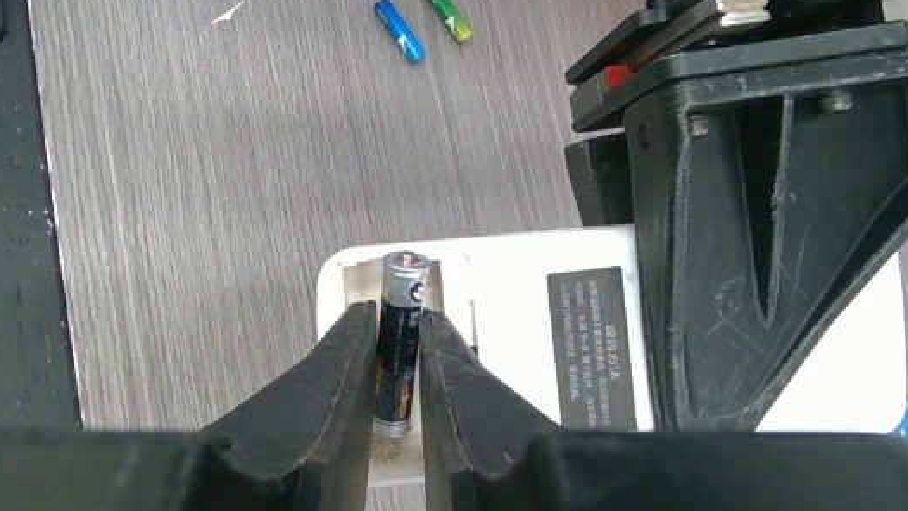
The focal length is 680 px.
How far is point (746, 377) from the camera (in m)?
0.14
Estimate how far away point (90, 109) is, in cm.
34.2
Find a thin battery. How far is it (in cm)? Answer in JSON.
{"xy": [406, 268], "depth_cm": 13.0}
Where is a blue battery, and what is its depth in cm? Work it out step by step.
Position in the image: (406, 38)
Endpoints: (378, 0), (420, 59)
Span in pixels = √((420 − 378)² + (59 − 0)²) = 72 px
Real span ≈ 4.3 cm
Depth = focal length × real span / span in pixels = 680 × 4.3 / 72 = 40.6 cm
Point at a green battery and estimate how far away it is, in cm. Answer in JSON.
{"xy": [447, 12], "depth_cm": 42.6}
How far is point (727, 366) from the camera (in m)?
0.14
